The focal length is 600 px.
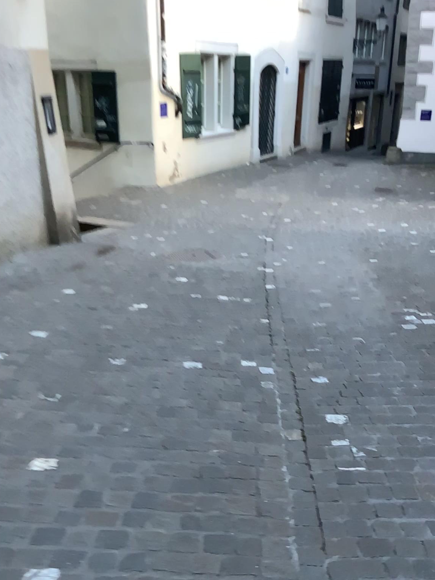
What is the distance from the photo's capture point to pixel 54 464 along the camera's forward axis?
236 centimetres

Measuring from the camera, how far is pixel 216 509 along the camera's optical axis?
2.12 meters

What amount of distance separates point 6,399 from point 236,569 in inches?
62.1

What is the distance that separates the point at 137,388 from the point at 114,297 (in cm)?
183

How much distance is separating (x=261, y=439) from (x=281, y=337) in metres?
1.47

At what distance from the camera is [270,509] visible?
2128 mm

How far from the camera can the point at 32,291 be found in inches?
196

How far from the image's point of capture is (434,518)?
206cm

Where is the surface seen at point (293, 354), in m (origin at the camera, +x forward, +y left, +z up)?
(3.75, -0.47, -0.40)

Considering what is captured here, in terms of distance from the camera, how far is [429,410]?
2.93 m

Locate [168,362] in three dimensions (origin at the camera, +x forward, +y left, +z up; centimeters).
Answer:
(354, 29, -43)

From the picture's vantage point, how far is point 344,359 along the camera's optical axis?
11.9ft

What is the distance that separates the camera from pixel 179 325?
13.9ft

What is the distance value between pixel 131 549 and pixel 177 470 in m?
0.51

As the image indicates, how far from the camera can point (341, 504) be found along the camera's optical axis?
216cm

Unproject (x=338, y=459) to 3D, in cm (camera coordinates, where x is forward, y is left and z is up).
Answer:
(248, -50, -70)
